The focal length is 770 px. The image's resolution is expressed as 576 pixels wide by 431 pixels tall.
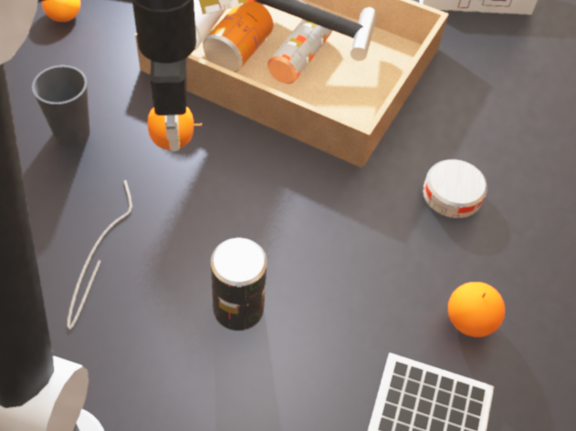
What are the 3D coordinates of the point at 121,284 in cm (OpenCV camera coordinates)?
(-22.0, 9.2, 101.1)

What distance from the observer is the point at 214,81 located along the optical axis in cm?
117.0

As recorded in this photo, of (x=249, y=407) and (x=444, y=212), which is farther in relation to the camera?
(x=444, y=212)

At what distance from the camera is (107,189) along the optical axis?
43.28 inches

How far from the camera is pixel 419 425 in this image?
906 millimetres

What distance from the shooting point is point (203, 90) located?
1201mm

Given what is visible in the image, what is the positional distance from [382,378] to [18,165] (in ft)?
1.87

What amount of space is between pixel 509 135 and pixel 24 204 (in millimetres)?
857

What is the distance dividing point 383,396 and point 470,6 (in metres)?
0.75

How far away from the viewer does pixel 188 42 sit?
79.7cm

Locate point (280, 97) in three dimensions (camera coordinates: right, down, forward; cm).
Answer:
(-1.1, -17.3, 112.2)

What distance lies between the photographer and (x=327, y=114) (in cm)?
110.6

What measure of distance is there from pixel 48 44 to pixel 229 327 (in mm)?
612

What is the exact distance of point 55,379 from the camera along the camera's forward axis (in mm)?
679

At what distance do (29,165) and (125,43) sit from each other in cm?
28.9

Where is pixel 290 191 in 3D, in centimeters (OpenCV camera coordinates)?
(0.4, -3.4, 111.6)

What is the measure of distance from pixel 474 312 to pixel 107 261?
48.1 centimetres

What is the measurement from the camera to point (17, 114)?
1174 mm

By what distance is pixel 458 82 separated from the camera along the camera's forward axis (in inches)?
49.78
